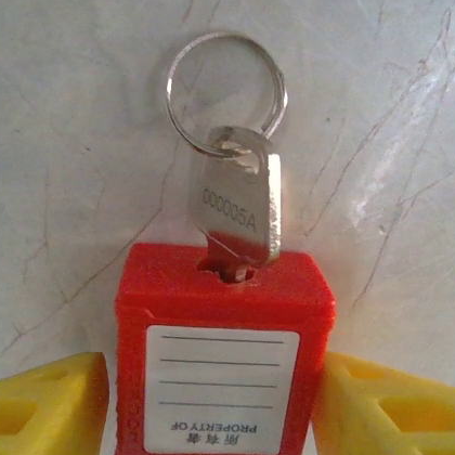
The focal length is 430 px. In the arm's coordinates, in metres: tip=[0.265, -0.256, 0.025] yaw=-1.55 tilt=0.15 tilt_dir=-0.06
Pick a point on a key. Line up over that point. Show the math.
Key: at (237, 208)
Going straight down, the gripper lands at: (207, 375)
Offset right in the picture ≈ 0.005 m
Offset up in the picture ≈ 0.042 m
Picture right, in the arm's axes = (cos(yaw), sin(yaw)) = (cos(-1.55), sin(-1.55)) = (0.021, -1.000)
Picture up, in the arm's axes = (-sin(yaw), cos(yaw)) = (1.000, 0.021)
Move = offset right × picture right + offset up × picture up = 0.005 × (0.021, -1.000) + 0.042 × (1.000, 0.021) = (0.042, -0.004) m
New position = tip + move = (0.265, -0.256) + (0.042, -0.004) = (0.307, -0.260) m
Distance to move = √(0.042² + (-0.004)²) = 0.042 m
Lined up before the move (within 0.02 m)? 0.042 ≥ 0.02, so no
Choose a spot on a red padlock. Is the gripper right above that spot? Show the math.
Red padlock: at (221, 317)
Going straight down, the gripper lands at: (207, 375)
Offset right in the picture ≈ 0.003 m
Offset up in the picture ≈ 0.026 m
Picture right, in the arm's axes = (cos(yaw), sin(yaw)) = (cos(-1.55), sin(-1.55)) = (0.021, -1.000)
Picture up, in the arm's axes = (-sin(yaw), cos(yaw)) = (1.000, 0.021)
Move = offset right × picture right + offset up × picture up = 0.003 × (0.021, -1.000) + 0.026 × (1.000, 0.021) = (0.026, -0.002) m
New position = tip + move = (0.265, -0.256) + (0.026, -0.002) = (0.291, -0.258) m
Distance to move = √(0.026² + (-0.002)²) = 0.026 m
Lined up (within 0.02 m)? 0.026 ≥ 0.02, so no
